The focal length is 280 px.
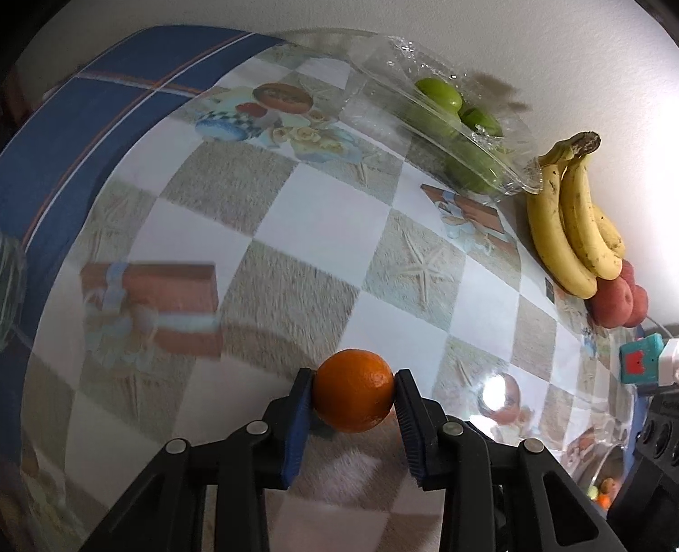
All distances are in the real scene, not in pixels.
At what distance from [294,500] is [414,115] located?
0.262 m

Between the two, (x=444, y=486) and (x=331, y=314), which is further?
(x=331, y=314)

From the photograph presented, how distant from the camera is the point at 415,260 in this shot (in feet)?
0.565

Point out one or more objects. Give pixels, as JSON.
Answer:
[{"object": "white plug", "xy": [670, 363]}]

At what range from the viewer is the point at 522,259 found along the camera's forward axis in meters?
0.214

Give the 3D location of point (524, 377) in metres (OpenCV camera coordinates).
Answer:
(0.149, 0.078, 0.175)

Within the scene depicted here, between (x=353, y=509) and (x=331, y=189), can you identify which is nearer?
(x=353, y=509)

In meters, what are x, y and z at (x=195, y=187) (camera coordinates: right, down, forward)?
(-0.085, -0.054, 0.142)

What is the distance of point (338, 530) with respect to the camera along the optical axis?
0.350ft

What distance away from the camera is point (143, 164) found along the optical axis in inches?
5.29

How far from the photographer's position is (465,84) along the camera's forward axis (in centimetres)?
22.3

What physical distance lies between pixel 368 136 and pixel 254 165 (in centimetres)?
9.8

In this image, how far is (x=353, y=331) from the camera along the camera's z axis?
0.148 m

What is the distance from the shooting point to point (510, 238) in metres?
0.221

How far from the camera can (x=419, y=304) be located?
165 millimetres

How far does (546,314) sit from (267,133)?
0.913ft

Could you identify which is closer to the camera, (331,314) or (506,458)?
(506,458)

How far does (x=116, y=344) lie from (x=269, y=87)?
223 mm
